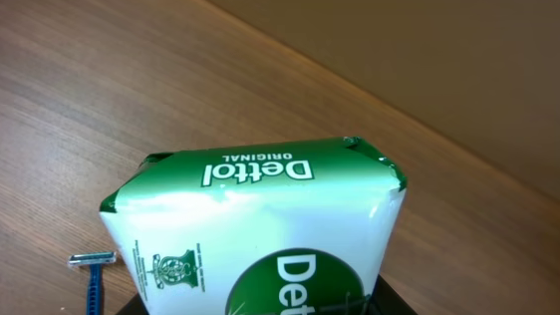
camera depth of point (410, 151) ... 48 cm
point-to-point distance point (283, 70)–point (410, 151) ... 22 cm
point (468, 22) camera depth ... 33 cm
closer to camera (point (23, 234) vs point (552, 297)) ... point (23, 234)
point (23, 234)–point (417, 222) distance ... 46 cm
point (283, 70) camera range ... 47 cm
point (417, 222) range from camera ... 44 cm
